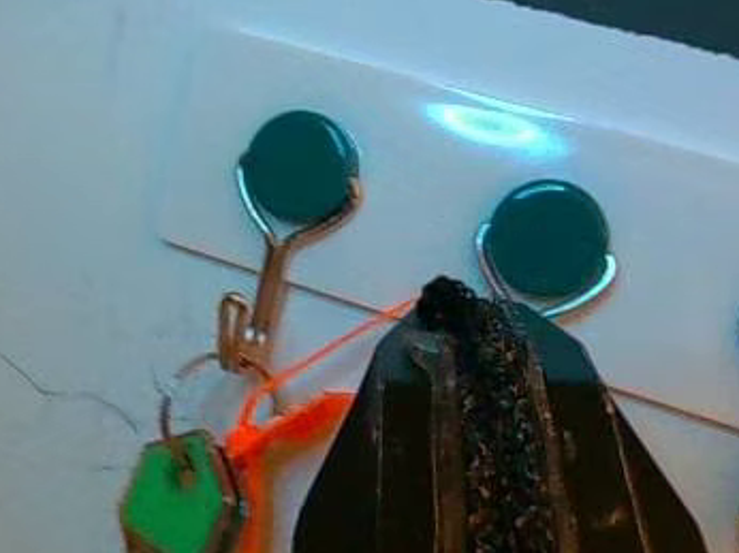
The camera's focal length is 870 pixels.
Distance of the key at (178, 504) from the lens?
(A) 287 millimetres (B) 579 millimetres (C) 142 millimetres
C
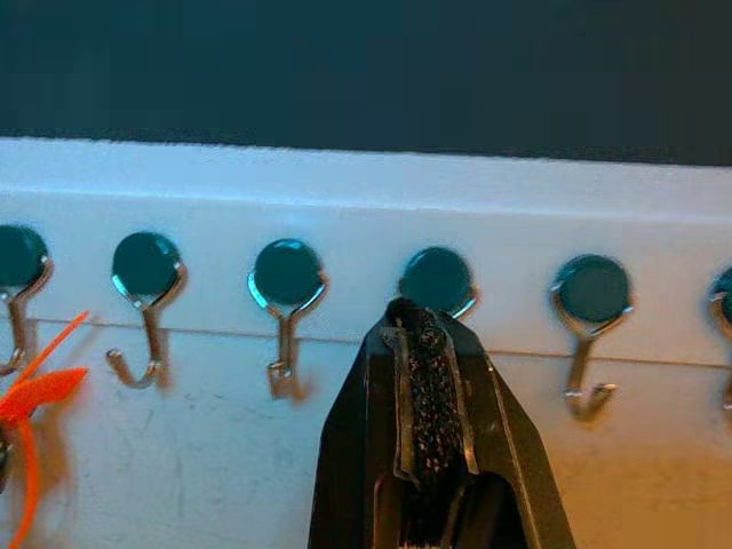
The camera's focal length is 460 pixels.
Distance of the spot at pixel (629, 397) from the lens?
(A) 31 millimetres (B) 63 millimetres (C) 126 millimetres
C
